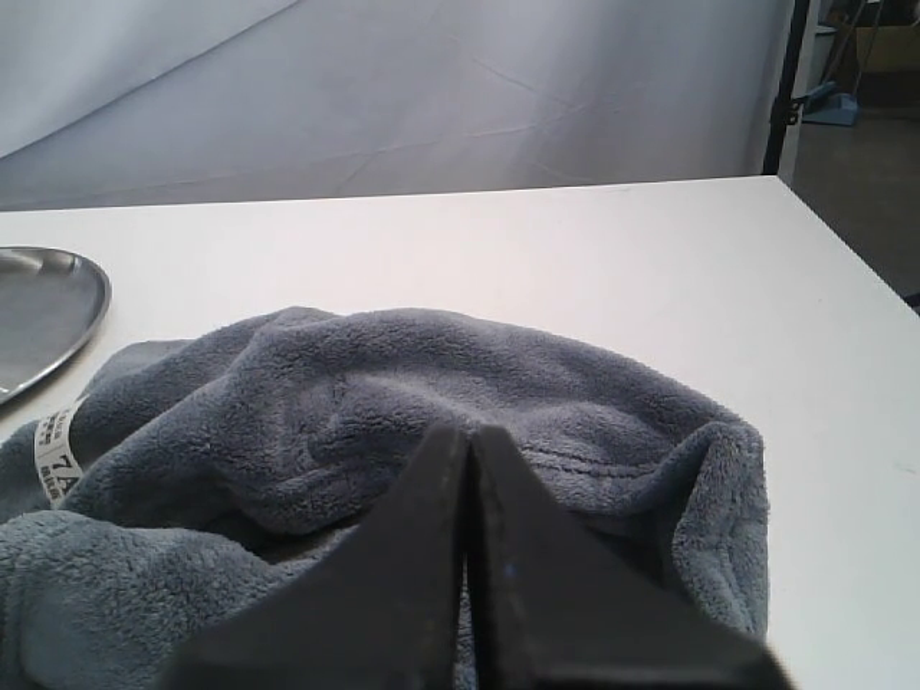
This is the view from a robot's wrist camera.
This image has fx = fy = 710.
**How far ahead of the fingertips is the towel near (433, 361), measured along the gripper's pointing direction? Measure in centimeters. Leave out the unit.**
14.1

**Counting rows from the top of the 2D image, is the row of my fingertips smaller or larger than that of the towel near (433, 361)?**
larger

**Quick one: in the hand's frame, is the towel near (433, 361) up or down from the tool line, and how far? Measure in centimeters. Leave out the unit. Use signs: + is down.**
3.5

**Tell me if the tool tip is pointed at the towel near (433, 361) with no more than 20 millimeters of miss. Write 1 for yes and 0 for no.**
0

